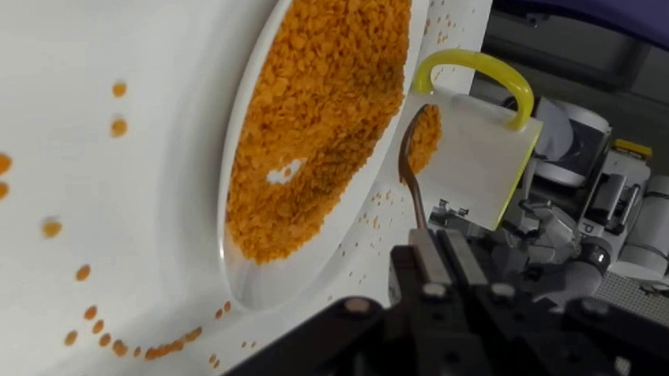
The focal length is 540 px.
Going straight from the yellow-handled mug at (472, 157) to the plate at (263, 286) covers 16.7cm.
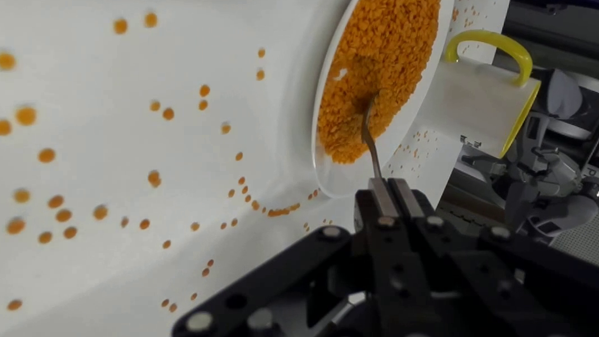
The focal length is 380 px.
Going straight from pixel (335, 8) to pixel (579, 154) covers 185.2cm.
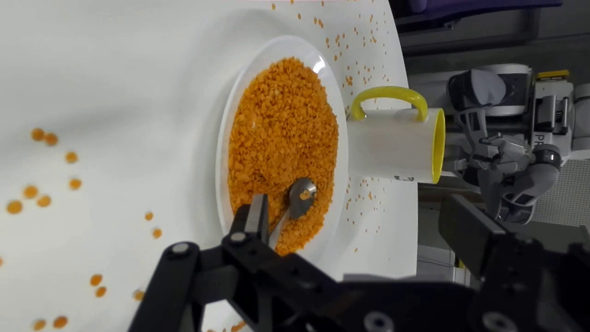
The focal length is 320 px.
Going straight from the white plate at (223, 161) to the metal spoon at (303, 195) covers 9.2cm.
